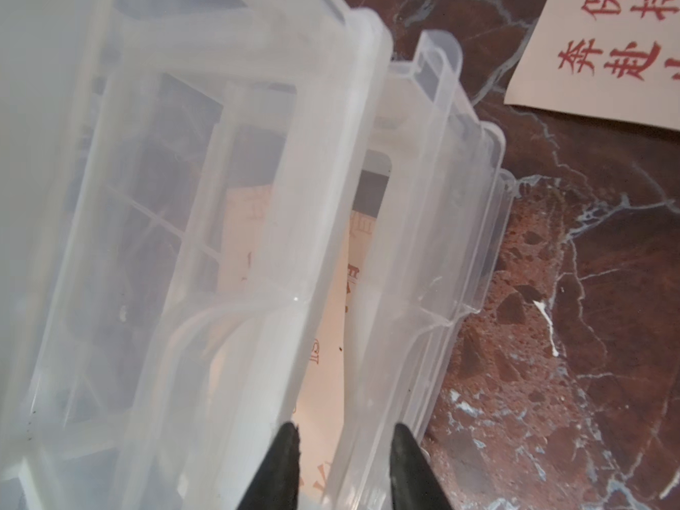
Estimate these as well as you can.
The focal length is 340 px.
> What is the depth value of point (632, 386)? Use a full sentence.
Point (632, 386) lies at roughly 0.161 m from the camera.
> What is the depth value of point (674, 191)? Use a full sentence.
Point (674, 191) lies at roughly 0.157 m from the camera.
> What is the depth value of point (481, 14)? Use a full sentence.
Point (481, 14) lies at roughly 0.213 m from the camera.
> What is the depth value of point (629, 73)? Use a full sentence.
Point (629, 73) lies at roughly 0.167 m from the camera.
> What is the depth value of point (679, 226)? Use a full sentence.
Point (679, 226) lies at roughly 0.155 m from the camera.
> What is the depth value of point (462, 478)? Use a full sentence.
Point (462, 478) lies at roughly 0.199 m from the camera.
